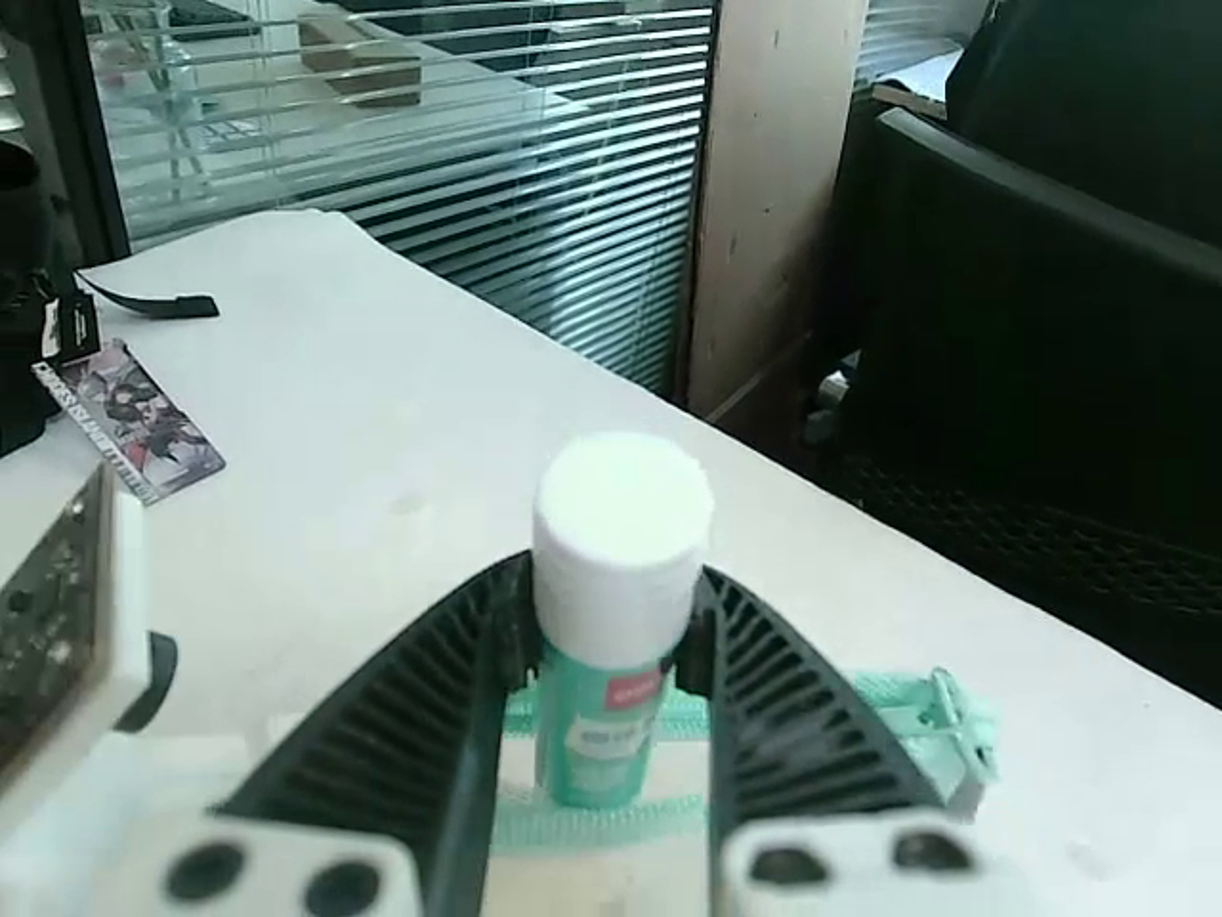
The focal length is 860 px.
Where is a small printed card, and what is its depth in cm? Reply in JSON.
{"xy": [107, 392], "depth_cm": 45.8}
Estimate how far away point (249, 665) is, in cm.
37.1
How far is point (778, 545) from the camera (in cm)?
49.5
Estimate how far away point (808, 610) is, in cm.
46.0
